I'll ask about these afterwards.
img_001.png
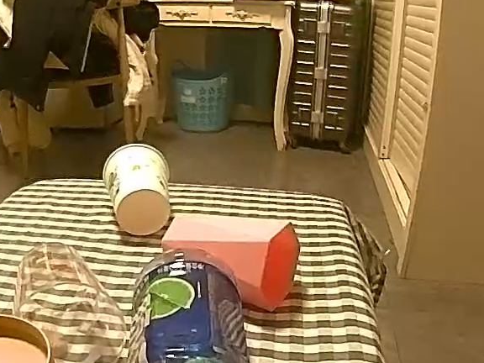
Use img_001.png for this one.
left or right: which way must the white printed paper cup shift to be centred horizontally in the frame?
Right.

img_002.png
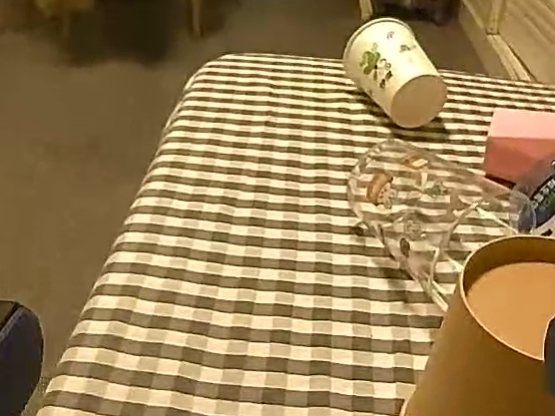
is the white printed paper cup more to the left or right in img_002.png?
Right.

